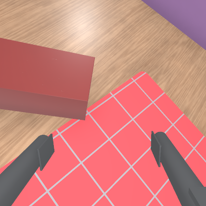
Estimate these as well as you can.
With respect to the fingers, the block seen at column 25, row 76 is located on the left.
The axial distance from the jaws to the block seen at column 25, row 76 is 1.8 in.
